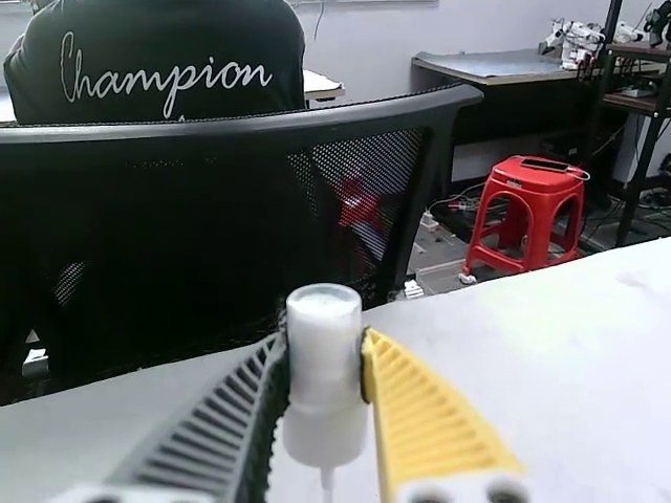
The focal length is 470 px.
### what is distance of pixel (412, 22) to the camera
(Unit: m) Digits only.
2.08

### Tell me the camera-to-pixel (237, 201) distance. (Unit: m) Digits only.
0.49

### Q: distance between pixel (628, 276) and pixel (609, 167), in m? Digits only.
1.83

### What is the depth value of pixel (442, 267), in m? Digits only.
1.85

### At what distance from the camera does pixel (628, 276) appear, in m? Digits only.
0.51

